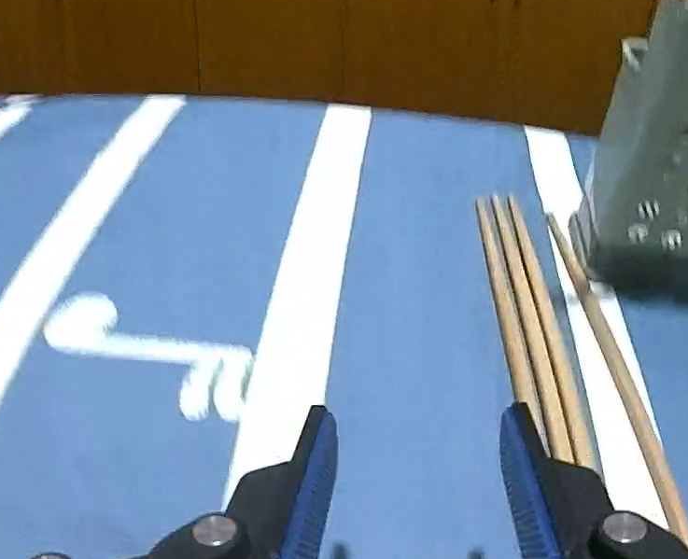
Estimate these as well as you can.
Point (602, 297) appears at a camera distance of 26 centimetres.
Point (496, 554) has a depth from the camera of 17 centimetres.
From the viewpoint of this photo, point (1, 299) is 24 centimetres away.
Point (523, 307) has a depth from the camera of 24 centimetres.
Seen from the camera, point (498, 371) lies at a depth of 22 centimetres.
